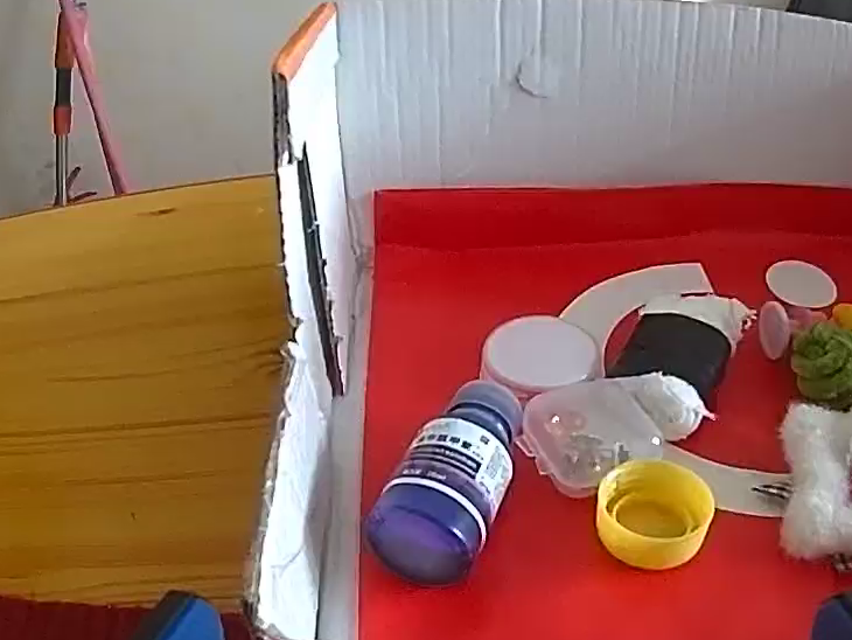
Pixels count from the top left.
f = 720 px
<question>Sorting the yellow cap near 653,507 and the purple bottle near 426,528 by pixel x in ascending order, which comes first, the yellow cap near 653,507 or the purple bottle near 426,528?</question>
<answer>the purple bottle</answer>
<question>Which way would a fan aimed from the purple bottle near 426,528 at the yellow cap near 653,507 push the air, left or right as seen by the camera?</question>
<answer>right</answer>
